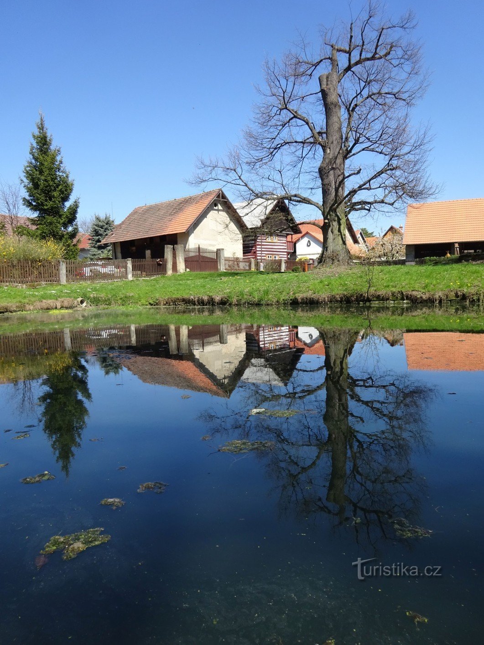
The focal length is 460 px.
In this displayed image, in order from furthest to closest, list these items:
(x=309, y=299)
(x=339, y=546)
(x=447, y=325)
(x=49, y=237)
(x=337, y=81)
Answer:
1. (x=49, y=237)
2. (x=337, y=81)
3. (x=309, y=299)
4. (x=447, y=325)
5. (x=339, y=546)

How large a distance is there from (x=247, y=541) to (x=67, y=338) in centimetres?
860

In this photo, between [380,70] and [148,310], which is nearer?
[148,310]

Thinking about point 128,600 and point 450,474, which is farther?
point 450,474

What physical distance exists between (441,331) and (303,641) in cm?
774

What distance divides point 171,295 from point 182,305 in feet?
2.22

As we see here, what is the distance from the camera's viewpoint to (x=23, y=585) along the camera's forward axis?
1985 mm

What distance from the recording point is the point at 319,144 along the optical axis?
2173 cm

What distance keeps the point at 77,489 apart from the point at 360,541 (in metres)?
1.69

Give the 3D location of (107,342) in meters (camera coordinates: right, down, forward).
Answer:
(-2.69, 0.40, 9.26)

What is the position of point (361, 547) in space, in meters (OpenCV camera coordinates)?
(0.55, 1.04, 2.12)

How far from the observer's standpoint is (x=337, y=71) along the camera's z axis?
21375 millimetres

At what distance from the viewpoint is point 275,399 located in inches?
178

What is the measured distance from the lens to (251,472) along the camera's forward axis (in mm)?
2916

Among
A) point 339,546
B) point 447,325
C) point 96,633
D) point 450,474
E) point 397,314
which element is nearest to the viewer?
point 96,633

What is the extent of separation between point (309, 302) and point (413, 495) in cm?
1378

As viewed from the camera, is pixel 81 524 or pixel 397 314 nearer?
pixel 81 524

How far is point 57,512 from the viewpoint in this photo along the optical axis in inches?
101

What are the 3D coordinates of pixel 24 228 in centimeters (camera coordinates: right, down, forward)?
(-1671, -724, 3550)

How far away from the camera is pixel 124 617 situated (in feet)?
5.85

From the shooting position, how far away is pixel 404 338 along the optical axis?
797 cm

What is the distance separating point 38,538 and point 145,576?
689 mm

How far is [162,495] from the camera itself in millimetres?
2676
